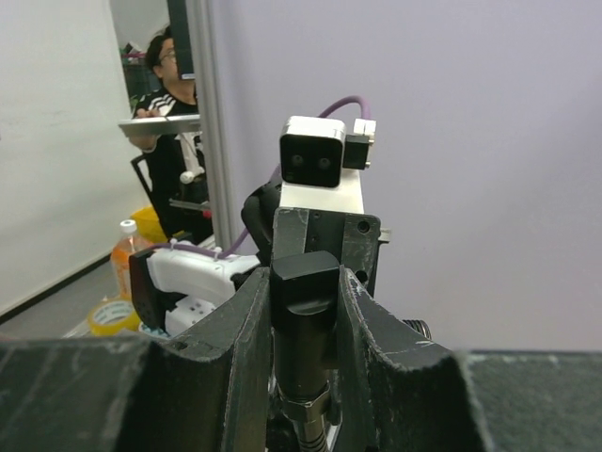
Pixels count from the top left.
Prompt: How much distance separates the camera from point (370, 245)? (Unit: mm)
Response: 226mm

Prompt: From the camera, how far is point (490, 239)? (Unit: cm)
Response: 59.1cm

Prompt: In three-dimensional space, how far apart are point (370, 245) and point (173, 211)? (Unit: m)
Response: 1.633m

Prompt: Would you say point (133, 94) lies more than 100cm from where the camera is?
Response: Yes

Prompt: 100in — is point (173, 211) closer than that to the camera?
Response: Yes

